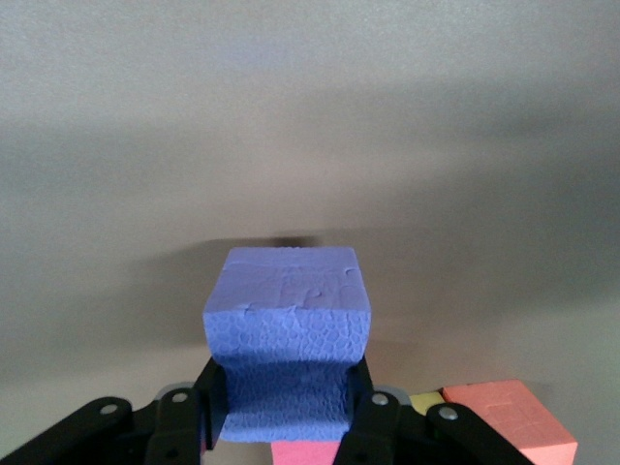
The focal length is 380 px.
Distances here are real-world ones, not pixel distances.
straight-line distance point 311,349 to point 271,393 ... 2.5 cm.
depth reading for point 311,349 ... 13.8 cm.
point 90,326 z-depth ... 22.1 cm.
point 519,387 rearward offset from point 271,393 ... 13.6 cm.
